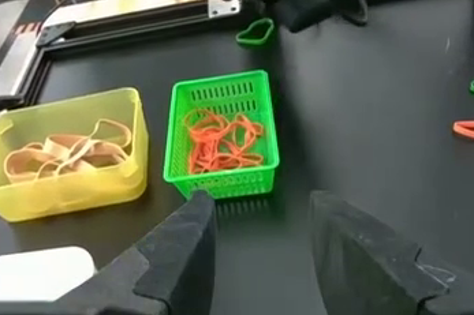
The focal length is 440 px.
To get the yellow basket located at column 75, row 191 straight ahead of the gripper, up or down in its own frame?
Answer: Down
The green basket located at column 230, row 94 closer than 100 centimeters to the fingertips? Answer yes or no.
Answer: Yes
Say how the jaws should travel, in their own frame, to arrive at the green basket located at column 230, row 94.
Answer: Left: 0.4 centimeters, down: 8.5 centimeters, forward: 42.6 centimeters
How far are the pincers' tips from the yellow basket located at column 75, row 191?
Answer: Around 39.9 centimeters
